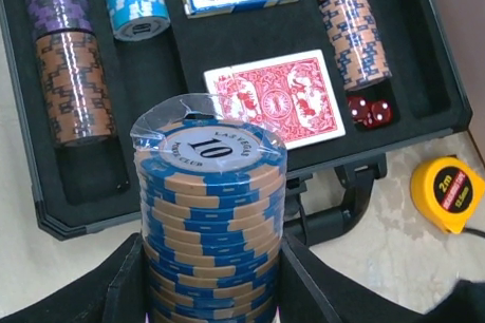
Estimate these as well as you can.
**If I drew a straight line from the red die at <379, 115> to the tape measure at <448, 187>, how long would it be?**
The distance of the red die at <379, 115> from the tape measure at <448, 187> is about 3.9 inches.

